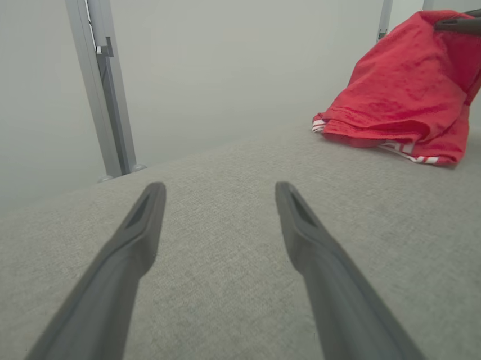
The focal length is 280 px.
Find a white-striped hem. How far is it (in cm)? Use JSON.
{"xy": [405, 153], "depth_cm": 29.8}
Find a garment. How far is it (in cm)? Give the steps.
Location: (400, 91)
Endpoints: (385, 146), (435, 10)
Apparent size = √((435 - 385)² + (146 - 10)²) = 145 px
Actual size ≈ 15.8 cm
Distance from the camera = focal length · actual size / apparent size = 280 · 15.8 / 145 = 30.5 cm
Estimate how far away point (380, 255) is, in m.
0.167
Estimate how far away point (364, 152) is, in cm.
32.0
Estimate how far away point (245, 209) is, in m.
0.217
